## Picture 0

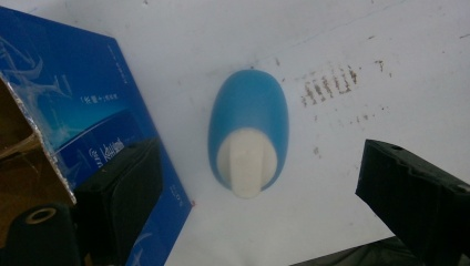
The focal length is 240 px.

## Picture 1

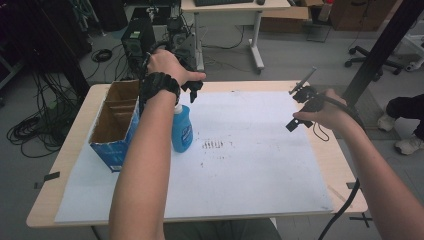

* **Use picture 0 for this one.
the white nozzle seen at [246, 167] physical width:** 3.2 cm
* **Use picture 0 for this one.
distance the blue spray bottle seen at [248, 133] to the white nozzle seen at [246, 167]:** 1.9 cm
